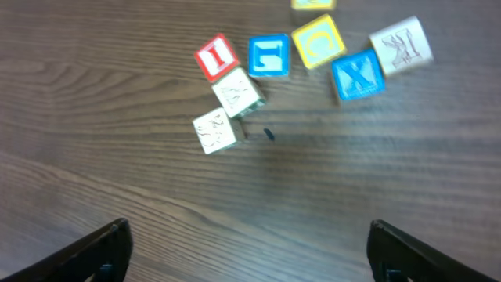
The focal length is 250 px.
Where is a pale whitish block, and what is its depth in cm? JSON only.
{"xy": [401, 44], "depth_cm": 16.7}
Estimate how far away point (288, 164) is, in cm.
22.4
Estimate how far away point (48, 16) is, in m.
0.30
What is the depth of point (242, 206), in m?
0.24
